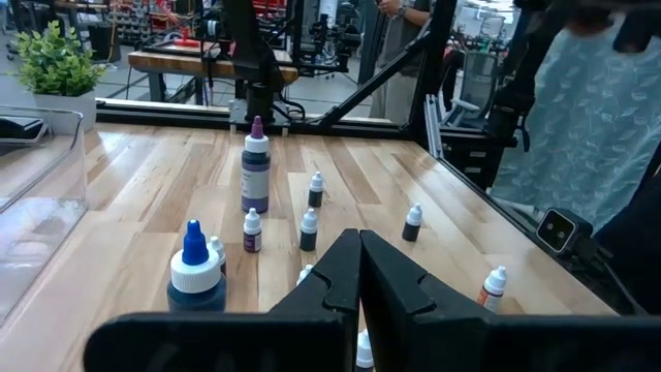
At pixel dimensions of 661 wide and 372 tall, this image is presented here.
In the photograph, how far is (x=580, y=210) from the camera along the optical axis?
5.603 ft

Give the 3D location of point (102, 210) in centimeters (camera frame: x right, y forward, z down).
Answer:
(-27.3, 39.3, 2.4)

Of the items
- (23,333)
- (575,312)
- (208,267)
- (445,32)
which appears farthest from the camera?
(445,32)

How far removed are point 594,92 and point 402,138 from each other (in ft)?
4.619

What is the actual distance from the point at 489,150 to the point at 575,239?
1.593ft

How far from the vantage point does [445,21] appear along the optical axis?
700 millimetres

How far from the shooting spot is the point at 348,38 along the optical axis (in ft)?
9.916

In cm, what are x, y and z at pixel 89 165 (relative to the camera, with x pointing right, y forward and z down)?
(-36.0, 48.8, -3.5)

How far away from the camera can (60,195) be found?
33.0cm

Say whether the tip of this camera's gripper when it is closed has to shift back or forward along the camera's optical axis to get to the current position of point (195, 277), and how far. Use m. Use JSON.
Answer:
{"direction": "forward", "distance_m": 0.080}

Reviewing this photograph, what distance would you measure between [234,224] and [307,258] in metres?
0.103

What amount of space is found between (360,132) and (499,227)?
37.8cm

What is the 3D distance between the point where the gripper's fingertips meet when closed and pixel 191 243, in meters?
0.124

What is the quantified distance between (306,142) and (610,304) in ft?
1.759

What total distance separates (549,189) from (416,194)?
174.2cm

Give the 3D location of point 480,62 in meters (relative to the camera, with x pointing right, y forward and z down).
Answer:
(1.231, 2.773, -1.061)

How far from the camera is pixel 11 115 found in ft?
1.681

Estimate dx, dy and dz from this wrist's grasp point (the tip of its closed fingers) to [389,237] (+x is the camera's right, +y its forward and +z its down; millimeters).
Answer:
(61, 309, 40)

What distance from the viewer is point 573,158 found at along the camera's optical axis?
171.2 centimetres

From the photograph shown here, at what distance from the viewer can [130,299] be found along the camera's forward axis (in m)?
0.283

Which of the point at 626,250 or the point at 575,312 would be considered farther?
the point at 626,250

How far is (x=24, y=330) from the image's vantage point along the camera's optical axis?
0.807ft

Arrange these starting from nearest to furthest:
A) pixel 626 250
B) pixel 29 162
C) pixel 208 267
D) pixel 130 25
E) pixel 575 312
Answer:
pixel 208 267
pixel 575 312
pixel 626 250
pixel 29 162
pixel 130 25

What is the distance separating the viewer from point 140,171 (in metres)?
0.492

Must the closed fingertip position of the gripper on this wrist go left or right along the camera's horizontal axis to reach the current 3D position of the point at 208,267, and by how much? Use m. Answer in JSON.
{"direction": "left", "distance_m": 0.083}

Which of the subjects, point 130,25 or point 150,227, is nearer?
point 150,227

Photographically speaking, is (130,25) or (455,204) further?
(130,25)
